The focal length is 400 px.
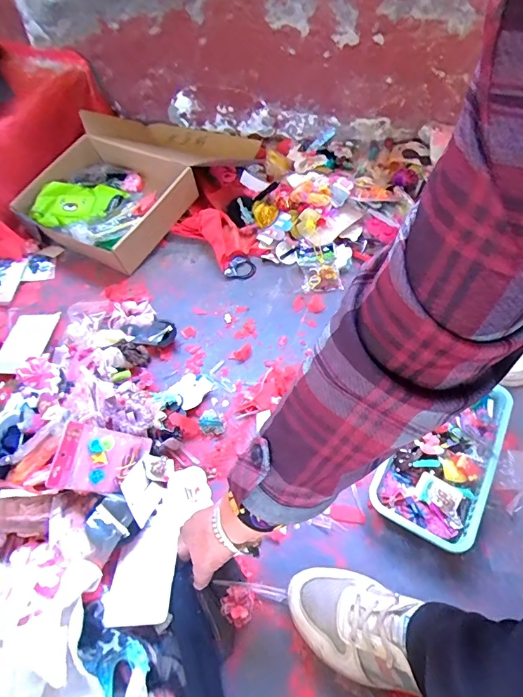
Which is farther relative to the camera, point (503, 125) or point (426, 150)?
point (426, 150)

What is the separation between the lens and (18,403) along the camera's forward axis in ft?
2.057

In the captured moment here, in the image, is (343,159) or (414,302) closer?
(414,302)

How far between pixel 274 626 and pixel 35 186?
99.2 cm

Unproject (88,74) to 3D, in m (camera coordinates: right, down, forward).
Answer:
(-0.487, -0.772, 1.136)

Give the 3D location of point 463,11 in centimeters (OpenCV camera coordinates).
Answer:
(45.3, -75.4, 90.3)

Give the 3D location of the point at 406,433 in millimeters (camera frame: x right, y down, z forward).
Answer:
(103, 61, 287)

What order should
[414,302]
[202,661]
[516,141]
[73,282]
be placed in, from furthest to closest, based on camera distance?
[73,282]
[202,661]
[414,302]
[516,141]

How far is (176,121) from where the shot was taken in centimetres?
122.3

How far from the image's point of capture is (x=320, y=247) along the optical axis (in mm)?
850

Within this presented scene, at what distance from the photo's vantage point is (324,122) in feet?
3.630

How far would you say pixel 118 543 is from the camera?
0.492 meters

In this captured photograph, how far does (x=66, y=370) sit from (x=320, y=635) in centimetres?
52.3

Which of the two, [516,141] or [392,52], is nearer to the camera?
[516,141]

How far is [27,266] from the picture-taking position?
2.937 ft

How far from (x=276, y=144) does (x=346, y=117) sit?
0.208m

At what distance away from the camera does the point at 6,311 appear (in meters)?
0.821

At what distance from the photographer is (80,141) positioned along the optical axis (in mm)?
985

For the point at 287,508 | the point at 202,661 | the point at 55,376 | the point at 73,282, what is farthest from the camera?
the point at 73,282

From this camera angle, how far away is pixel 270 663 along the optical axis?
45.5 cm

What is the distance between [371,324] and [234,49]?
106.0 cm

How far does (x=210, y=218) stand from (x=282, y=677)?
0.792m

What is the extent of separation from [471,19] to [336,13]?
0.991 ft
